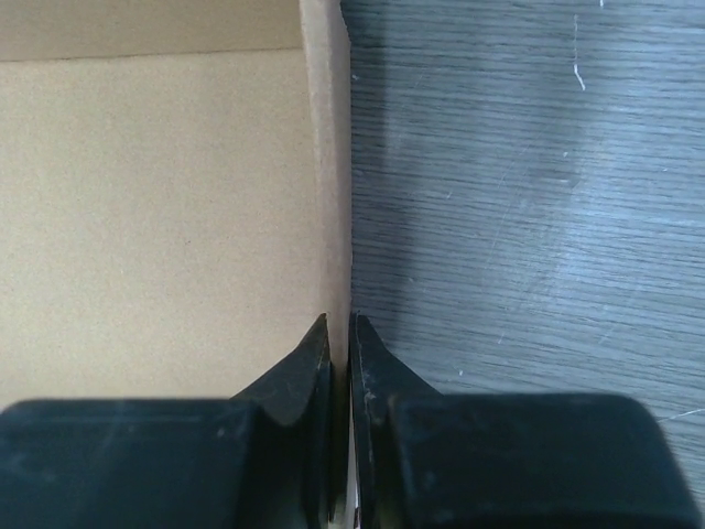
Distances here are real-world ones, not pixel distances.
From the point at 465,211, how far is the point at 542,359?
62 millimetres

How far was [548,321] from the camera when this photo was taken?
0.497 ft

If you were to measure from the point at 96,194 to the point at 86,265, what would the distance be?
0.03 meters

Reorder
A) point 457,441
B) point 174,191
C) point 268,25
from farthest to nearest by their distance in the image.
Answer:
point 174,191 → point 268,25 → point 457,441

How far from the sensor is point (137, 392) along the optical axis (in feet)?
0.62

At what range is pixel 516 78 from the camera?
0.426ft

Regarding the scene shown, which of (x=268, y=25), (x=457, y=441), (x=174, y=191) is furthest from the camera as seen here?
(x=174, y=191)

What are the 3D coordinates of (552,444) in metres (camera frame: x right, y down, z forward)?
(0.015, 0.013, 0.032)

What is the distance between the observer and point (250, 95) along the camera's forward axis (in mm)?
142

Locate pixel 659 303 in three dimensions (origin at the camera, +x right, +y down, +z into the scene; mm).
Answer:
(104, 11, 142)

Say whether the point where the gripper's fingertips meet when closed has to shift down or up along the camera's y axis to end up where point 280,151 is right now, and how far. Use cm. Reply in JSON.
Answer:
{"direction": "up", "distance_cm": 5.8}

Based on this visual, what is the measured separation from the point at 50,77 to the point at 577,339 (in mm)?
209

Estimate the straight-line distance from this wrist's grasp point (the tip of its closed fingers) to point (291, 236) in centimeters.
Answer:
3.5

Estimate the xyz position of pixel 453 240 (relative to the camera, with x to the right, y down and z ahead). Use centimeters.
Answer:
(3.7, -1.0, 14.9)

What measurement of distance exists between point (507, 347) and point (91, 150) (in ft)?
0.55

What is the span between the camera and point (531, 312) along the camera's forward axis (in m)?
0.15

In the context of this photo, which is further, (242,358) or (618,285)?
(242,358)

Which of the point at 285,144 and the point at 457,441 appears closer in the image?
the point at 457,441

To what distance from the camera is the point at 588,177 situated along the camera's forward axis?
0.14m

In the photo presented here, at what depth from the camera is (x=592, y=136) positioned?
0.429 feet

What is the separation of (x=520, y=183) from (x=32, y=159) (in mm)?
177

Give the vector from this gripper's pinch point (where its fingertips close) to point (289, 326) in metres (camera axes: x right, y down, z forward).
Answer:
(-0.020, 0.004, 0.017)

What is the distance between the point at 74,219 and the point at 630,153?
0.643 ft

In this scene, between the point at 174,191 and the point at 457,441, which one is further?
the point at 174,191

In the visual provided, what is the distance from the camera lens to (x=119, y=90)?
14.9 cm

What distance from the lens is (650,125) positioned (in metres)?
0.13

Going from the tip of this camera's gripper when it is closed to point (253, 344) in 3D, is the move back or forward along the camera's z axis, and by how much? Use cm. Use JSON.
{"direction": "forward", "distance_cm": 2.2}
